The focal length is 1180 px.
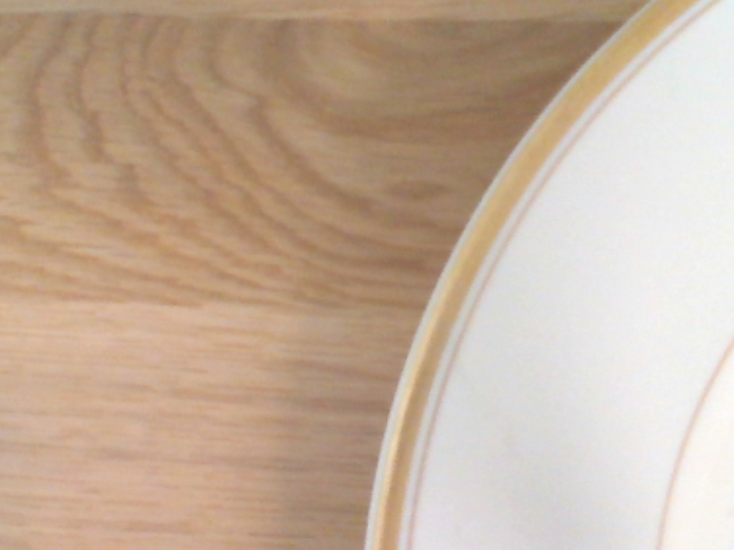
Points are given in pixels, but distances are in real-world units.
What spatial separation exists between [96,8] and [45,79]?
15 millimetres

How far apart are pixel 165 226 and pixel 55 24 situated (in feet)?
0.134

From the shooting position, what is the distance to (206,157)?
0.205 metres

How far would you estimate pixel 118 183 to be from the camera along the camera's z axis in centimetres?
20.4

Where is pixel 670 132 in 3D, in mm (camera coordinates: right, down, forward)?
(46, -22, 185)

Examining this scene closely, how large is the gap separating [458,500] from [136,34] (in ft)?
0.319

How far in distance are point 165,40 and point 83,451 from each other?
73mm

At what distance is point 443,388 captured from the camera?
0.179 m

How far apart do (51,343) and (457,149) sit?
0.254ft

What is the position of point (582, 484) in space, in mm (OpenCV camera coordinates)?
(32, 32, 183)

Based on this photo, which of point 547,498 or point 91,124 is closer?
point 547,498

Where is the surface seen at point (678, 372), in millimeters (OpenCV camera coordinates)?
(47, 15, 187)

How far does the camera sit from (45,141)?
20.4 cm

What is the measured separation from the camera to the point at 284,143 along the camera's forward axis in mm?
206

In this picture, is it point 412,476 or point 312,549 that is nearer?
point 412,476

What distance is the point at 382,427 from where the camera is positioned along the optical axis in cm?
20.3

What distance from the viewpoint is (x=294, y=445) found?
7.95 inches

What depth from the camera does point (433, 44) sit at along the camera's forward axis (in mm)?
208

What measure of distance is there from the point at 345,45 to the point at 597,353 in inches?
2.71

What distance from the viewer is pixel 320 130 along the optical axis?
206 mm

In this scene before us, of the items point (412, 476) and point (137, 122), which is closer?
point (412, 476)
